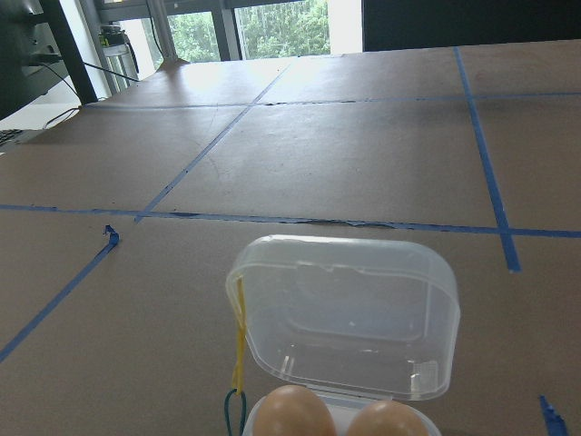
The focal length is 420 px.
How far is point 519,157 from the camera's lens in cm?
52.8

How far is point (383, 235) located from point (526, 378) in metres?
0.184

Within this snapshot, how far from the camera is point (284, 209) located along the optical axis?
19.22 inches

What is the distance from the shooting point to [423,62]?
0.970 meters

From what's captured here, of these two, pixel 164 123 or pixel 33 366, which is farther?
pixel 164 123

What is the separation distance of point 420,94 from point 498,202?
0.387 meters

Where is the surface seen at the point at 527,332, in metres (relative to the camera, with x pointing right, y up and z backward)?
(0.170, -0.081, -0.302)

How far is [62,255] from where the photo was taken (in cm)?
46.0

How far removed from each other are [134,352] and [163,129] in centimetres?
53.6

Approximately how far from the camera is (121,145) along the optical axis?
730mm

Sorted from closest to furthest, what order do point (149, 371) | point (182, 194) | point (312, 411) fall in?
point (312, 411)
point (149, 371)
point (182, 194)

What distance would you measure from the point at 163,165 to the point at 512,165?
47.6 cm

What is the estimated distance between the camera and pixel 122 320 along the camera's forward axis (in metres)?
0.363

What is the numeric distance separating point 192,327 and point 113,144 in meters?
0.506

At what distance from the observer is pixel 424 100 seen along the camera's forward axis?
0.747 m

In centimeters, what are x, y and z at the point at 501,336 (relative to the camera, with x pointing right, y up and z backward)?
(15.1, -8.3, -30.3)

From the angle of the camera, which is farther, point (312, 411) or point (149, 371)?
point (149, 371)

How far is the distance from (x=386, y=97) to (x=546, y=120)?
27.2 cm

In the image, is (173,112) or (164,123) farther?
(173,112)

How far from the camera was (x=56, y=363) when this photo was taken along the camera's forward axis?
0.330 m

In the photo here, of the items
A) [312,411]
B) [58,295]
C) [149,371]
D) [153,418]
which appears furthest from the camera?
[58,295]

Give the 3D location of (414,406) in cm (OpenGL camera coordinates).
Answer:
(7.7, -11.7, -26.5)

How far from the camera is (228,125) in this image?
0.754 meters
